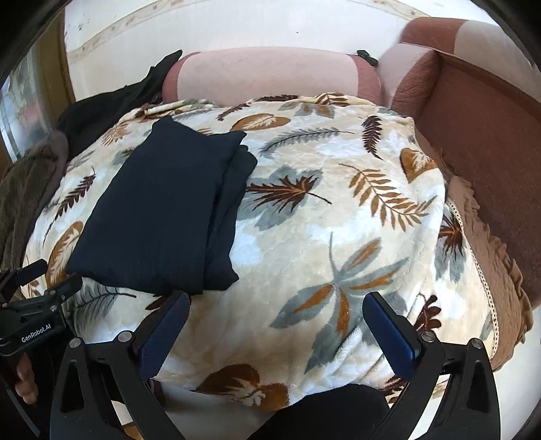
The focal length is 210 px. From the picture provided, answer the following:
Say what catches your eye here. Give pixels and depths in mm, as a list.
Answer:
- leaf-patterned fleece blanket (338,237): 241 mm

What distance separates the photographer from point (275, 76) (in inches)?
20.77

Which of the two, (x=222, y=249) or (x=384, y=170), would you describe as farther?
(x=384, y=170)

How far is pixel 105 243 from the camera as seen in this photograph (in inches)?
6.74

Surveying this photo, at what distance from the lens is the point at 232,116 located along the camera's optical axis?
0.50m

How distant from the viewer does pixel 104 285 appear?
0.18 m

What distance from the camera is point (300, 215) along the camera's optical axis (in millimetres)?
267

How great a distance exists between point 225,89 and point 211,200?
0.57 metres

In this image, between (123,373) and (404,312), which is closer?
(123,373)

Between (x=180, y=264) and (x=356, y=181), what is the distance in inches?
11.15

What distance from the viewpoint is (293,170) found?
33.8 centimetres

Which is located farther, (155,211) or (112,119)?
(112,119)

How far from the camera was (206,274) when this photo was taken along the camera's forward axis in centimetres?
19.4

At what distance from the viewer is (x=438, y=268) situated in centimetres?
19.9

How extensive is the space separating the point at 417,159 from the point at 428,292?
294mm

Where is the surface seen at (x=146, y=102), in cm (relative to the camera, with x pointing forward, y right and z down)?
(56.3, -48.1, -48.7)

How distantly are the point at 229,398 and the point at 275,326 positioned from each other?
9.6 centimetres

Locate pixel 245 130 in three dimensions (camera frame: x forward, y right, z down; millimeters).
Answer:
(436, -65, -231)
